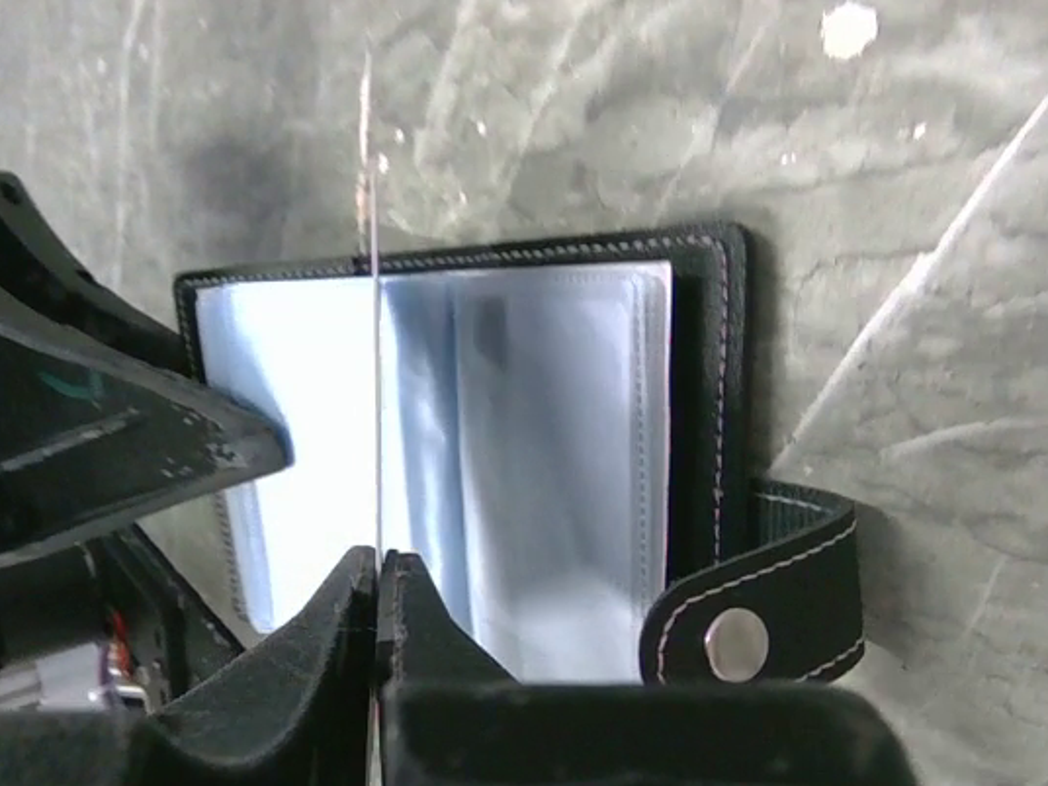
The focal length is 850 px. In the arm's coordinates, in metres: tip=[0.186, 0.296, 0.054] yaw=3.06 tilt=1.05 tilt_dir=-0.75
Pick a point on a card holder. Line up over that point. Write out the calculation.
Card holder: at (630, 566)
Spot straight below the gripper: (555, 522)
Error right in the picture ≈ 0.020 m
Error up in the picture ≈ -0.003 m
Picture right, in the arm's axes = (cos(yaw), sin(yaw)) = (cos(3.06), sin(3.06)) = (-0.997, 0.082)
Picture up, in the arm's axes = (-sin(yaw), cos(yaw)) = (-0.082, -0.997)
Move = error right × picture right + error up × picture up = 0.020 × (-0.997, 0.082) + (-0.003) × (-0.082, -0.997) = (-0.020, 0.005) m
Goal = tip + move = (0.186, 0.296) + (-0.020, 0.005) = (0.166, 0.301) m
Distance to move = √((-0.020)² + 0.005²) = 0.021 m
Lined up before the move (within 0.02 m)? 0.021 ≥ 0.02, so no
